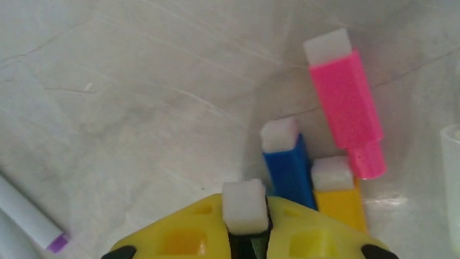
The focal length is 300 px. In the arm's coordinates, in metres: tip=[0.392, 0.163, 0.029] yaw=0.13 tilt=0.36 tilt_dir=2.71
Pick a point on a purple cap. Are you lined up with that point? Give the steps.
Purple cap: pixel (60, 242)
Where the gripper would land: (260, 188)
Offset right in the picture ≈ -0.101 m
Offset up in the picture ≈ -0.047 m
Picture right, in the arm's axes = (cos(yaw), sin(yaw)) = (cos(0.13), sin(0.13)) = (0.992, 0.130)
Picture up, in the arm's axes = (-sin(yaw), cos(yaw)) = (-0.130, 0.992)
Move = offset right × picture right + offset up × picture up = -0.101 × (0.992, 0.130) + (-0.047) × (-0.130, 0.992) = (-0.094, -0.060) m
New position = tip + move = (0.392, 0.163) + (-0.094, -0.060) = (0.298, 0.103) m
Length of the move = √((-0.094)² + (-0.060)²) = 0.112 m
Lined up (within 0.02 m)? 0.112 ≥ 0.02, so no
